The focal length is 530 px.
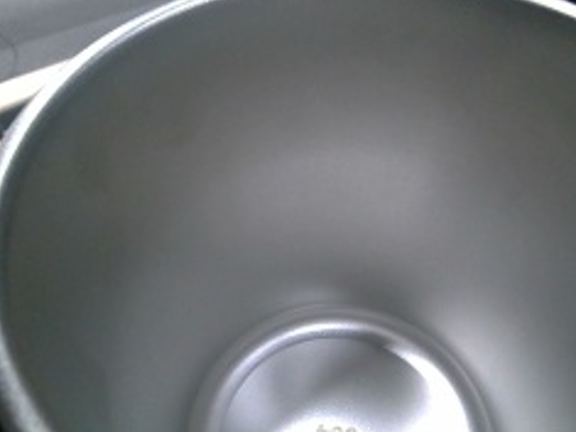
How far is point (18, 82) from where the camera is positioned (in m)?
0.396

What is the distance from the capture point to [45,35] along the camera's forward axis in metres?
1.640

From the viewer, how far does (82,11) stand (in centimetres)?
173.7

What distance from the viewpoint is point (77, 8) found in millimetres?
1750
